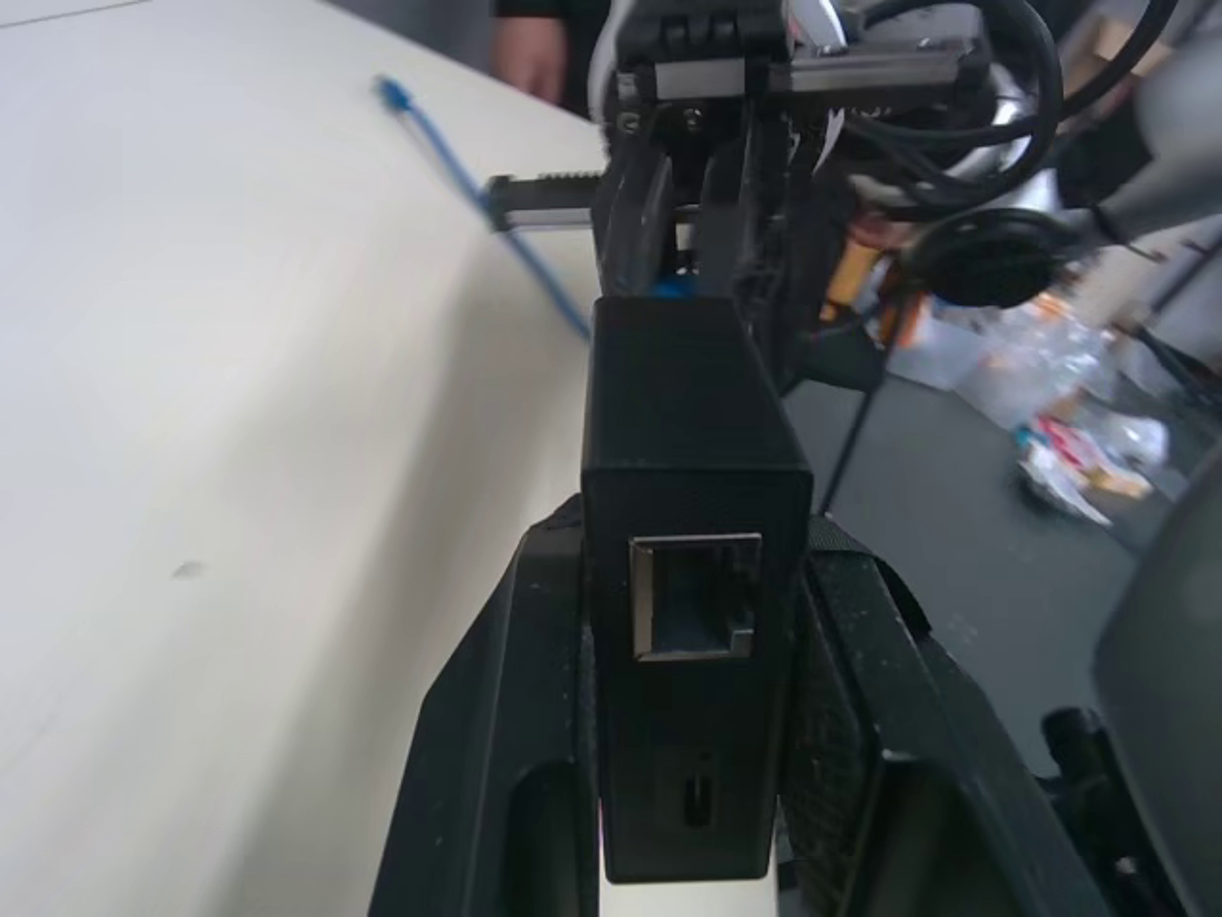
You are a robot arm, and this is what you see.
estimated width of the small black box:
1.9 centimetres
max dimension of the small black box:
7.3 centimetres
